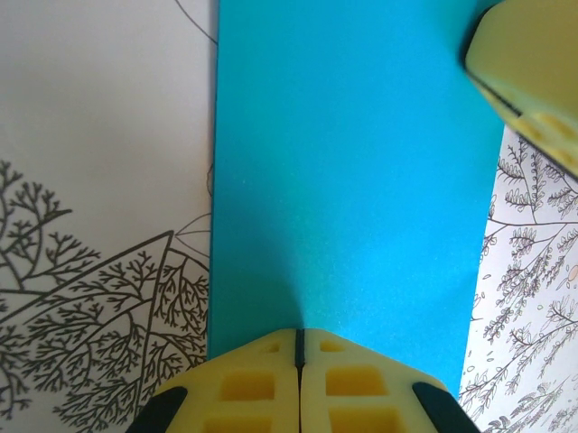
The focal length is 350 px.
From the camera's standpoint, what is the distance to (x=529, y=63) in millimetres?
76

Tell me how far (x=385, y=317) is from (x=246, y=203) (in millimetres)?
62

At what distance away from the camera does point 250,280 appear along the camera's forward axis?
81 mm

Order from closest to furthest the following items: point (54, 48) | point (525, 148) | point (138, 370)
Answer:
point (54, 48), point (138, 370), point (525, 148)

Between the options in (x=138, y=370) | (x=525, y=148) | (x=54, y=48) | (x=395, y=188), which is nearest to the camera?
(x=54, y=48)

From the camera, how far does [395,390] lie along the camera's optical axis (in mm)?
61

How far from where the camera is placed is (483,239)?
12.3 cm

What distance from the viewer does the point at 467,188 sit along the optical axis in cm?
11.1

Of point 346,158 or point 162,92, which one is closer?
point 162,92

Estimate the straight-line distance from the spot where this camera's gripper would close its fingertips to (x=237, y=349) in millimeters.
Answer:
21

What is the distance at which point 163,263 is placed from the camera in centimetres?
7.1

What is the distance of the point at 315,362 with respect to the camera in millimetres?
71

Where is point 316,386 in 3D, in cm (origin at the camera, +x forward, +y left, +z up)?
(6.3, -0.4, -3.0)

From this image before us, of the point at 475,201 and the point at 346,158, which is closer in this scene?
the point at 346,158

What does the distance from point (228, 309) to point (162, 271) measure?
19 mm

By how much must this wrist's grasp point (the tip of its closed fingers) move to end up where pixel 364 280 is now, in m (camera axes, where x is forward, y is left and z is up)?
(0.006, -0.019, 0.016)

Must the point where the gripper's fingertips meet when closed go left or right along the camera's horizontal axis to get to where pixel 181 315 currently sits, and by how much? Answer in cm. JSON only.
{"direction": "left", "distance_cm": 2.6}

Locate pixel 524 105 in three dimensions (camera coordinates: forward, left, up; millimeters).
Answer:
(84, -56, 27)

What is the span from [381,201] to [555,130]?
4.3 cm

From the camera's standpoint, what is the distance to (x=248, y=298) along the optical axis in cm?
8.2

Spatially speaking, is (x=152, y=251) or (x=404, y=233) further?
(x=404, y=233)

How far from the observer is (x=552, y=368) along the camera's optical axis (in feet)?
0.65

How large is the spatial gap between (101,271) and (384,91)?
7.3cm

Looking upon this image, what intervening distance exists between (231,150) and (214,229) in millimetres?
17

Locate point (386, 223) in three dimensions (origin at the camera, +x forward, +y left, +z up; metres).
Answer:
(0.098, -0.026, -0.002)

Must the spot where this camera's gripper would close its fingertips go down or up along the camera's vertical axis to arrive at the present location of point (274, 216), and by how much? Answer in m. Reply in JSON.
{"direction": "up", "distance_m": 0.035}
